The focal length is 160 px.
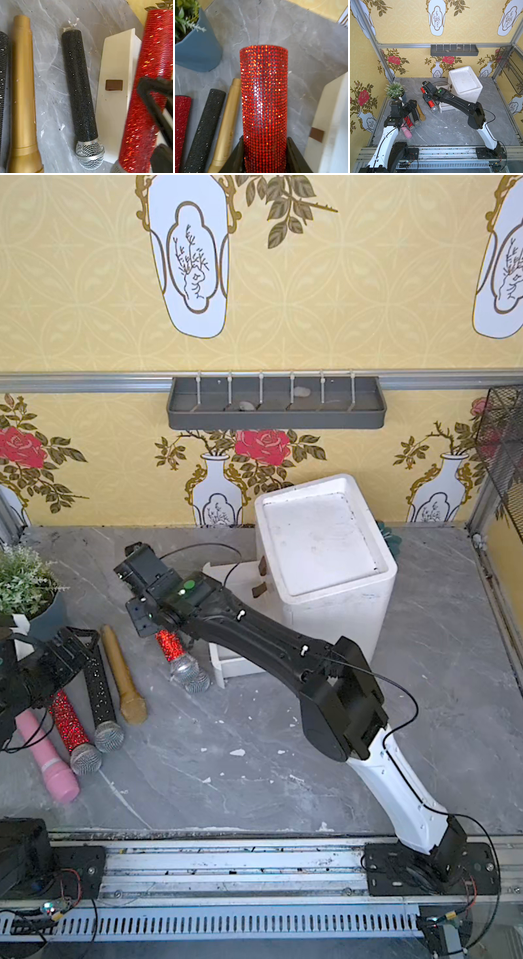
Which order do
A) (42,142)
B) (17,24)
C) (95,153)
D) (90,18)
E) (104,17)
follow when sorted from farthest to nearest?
(104,17) > (90,18) > (95,153) > (42,142) > (17,24)

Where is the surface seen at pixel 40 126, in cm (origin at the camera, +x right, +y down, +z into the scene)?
(-7.6, 5.9, 27.1)

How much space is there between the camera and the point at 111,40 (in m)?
0.398

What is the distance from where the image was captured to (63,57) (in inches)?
12.35

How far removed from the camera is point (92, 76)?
378 mm

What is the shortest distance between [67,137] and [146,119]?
15.1 centimetres

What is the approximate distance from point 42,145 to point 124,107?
16.3cm

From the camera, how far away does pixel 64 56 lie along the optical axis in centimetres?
30.5

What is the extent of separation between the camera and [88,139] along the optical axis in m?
0.299

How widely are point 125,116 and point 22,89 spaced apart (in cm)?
19.8

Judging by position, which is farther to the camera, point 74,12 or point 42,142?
point 74,12

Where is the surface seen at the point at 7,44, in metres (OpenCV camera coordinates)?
(-0.106, -0.052, 0.204)

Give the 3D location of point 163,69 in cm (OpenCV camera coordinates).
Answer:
(9.4, -2.2, 21.0)

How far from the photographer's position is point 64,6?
1.052 ft

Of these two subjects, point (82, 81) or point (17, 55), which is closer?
point (17, 55)

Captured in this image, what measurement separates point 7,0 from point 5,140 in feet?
0.642

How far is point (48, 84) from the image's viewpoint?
286 mm

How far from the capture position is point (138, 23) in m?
0.582

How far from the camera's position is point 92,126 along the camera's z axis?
30.5 cm

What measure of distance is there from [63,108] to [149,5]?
0.477 m

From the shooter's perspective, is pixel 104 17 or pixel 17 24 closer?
pixel 17 24

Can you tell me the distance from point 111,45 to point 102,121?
166 millimetres

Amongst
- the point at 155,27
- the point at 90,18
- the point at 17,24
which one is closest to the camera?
the point at 155,27
